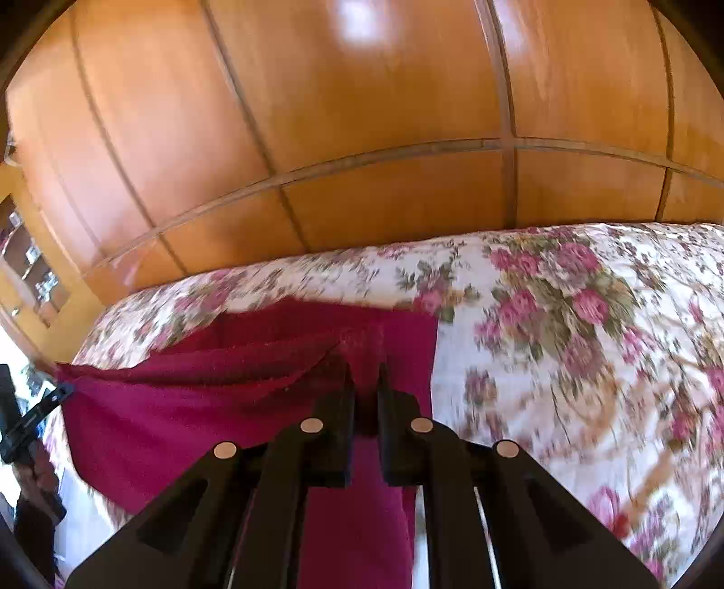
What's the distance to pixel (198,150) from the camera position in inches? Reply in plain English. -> Roughly 14.7 inches from the viewpoint.
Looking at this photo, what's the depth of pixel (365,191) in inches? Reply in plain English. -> It's about 15.6 inches away.
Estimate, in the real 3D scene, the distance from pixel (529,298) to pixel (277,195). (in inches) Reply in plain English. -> Looks like 15.8 inches.
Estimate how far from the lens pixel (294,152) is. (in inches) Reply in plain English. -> Pixel (294,152) sits about 14.3 inches away.
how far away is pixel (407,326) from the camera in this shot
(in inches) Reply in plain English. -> It's roughly 10.9 inches from the lens.
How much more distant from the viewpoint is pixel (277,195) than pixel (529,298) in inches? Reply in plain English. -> Pixel (277,195) is farther by 5.4 inches.
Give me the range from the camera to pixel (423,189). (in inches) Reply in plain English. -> The depth is 14.9 inches.
